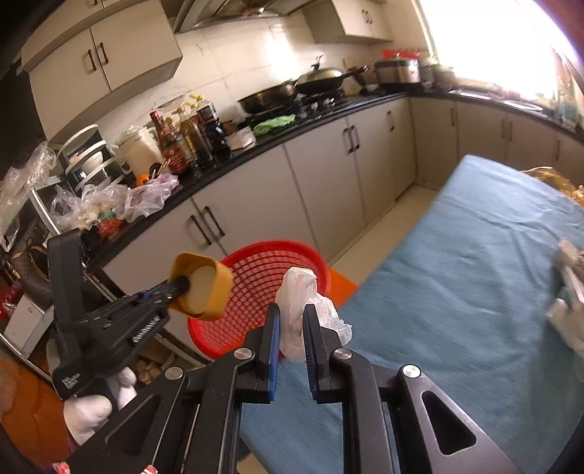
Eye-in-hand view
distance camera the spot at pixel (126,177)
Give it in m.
0.765 metres

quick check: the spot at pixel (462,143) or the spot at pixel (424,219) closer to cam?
the spot at pixel (424,219)

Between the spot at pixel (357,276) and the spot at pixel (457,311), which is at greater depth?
the spot at pixel (357,276)

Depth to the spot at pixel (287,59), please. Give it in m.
1.090 metres

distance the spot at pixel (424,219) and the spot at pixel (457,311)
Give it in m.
0.160 metres

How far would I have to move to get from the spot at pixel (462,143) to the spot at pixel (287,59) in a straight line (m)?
1.299 metres

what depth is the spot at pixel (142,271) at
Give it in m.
0.635 metres

